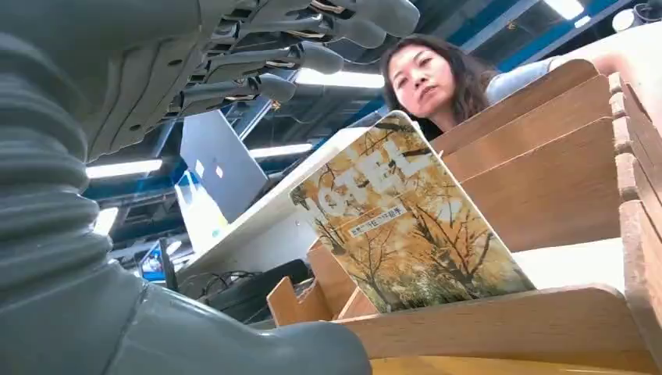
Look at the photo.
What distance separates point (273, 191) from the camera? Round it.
63 centimeters, roughly.
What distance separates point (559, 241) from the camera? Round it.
14 centimeters, roughly.
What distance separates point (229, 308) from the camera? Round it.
80 centimeters, roughly.
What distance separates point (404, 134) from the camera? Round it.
8 centimeters, roughly.
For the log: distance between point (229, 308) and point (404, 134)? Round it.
82 centimeters
